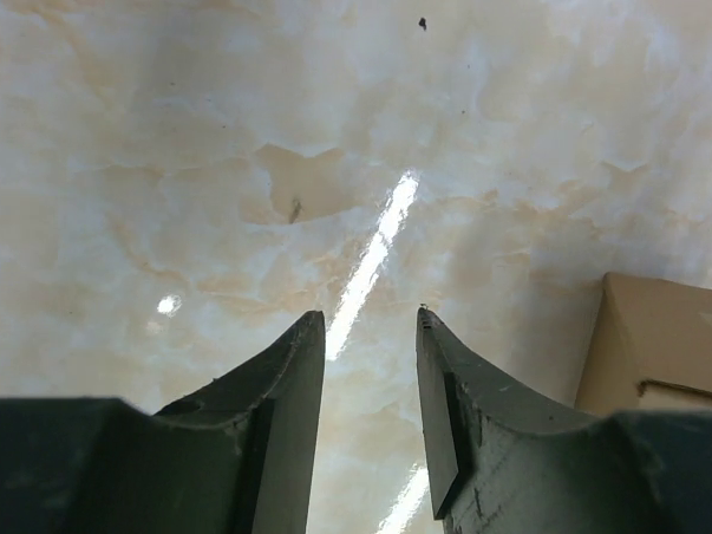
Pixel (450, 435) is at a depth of 8.4 centimeters.
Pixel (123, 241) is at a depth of 16.5 centimeters.
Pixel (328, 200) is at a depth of 17.9 centimeters.
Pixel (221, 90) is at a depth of 15.6 centimeters.
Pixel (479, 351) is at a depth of 22.6 centimeters.
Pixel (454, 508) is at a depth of 8.2 centimeters.
